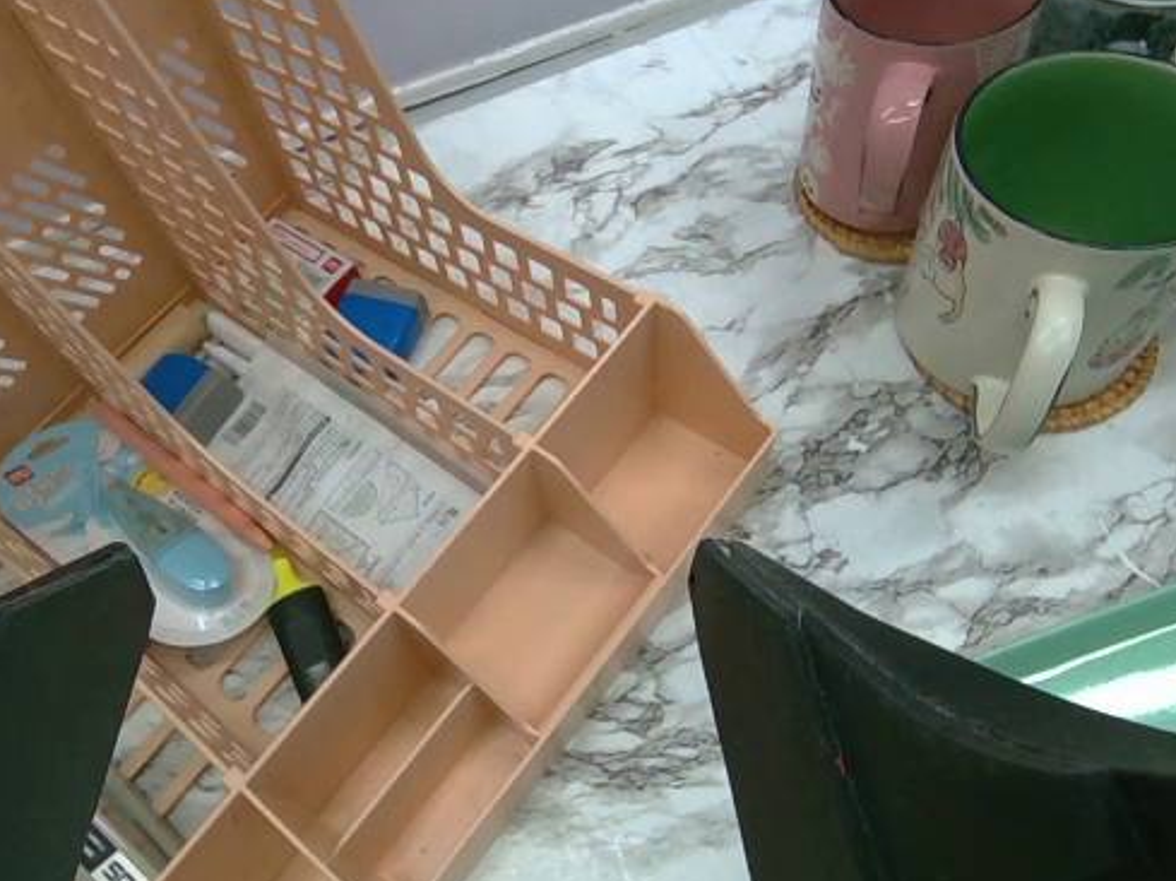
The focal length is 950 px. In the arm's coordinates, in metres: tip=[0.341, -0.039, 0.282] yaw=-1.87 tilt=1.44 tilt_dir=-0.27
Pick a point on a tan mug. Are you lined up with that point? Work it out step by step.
Tan mug: pixel (1066, 169)
Where the gripper would land, going straight down: (570, 843)
Gap right in the picture: about 0.234 m
Gap up in the picture: about 0.243 m
Picture right, in the arm's axes = (cos(yaw), sin(yaw)) = (cos(-1.87), sin(-1.87)) = (-0.295, -0.956)
Picture up, in the arm's axes = (-sin(yaw), cos(yaw)) = (0.956, -0.295)
Move = gap right * picture right + gap up * picture up = 0.234 * (-0.295, -0.956) + 0.243 * (0.956, -0.295) = (0.163, -0.295) m
Target = tip + move = (0.341, -0.039) + (0.163, -0.295) = (0.504, -0.334) m
Length of the move = sqrt(0.163^2 + (-0.295)^2) = 0.337 m
Lined up (within 0.02 m)? 0.337 >= 0.02, so no
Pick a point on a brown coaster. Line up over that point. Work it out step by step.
Brown coaster: pixel (874, 246)
Where the gripper would land, going straight down: (570, 843)
Gap right in the picture: about 0.173 m
Gap up in the picture: about 0.271 m
Picture right, in the arm's axes = (cos(yaw), sin(yaw)) = (cos(-1.87), sin(-1.87)) = (-0.295, -0.956)
Picture up, in the arm's axes = (-sin(yaw), cos(yaw)) = (0.956, -0.295)
Move = gap right * picture right + gap up * picture up = 0.173 * (-0.295, -0.956) + 0.271 * (0.956, -0.295) = (0.208, -0.245) m
Target = tip + move = (0.341, -0.039) + (0.208, -0.245) = (0.549, -0.284) m
Length of the move = sqrt(0.208^2 + (-0.245)^2) = 0.321 m
Lined up before moving (within 0.02 m)? 0.321 >= 0.02, so no
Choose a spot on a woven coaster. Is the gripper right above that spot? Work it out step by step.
Woven coaster: pixel (1124, 391)
Where the gripper would land, going straight down: (570, 843)
Gap right in the picture: about 0.258 m
Gap up in the picture: about 0.174 m
Picture right, in the arm's axes = (cos(yaw), sin(yaw)) = (cos(-1.87), sin(-1.87)) = (-0.295, -0.956)
Picture up, in the arm's axes = (-sin(yaw), cos(yaw)) = (0.956, -0.295)
Move = gap right * picture right + gap up * picture up = 0.258 * (-0.295, -0.956) + 0.174 * (0.956, -0.295) = (0.090, -0.298) m
Target = tip + move = (0.341, -0.039) + (0.090, -0.298) = (0.431, -0.337) m
Length of the move = sqrt(0.090^2 + (-0.298)^2) = 0.311 m
Lined up (within 0.02 m)? 0.311 >= 0.02, so no
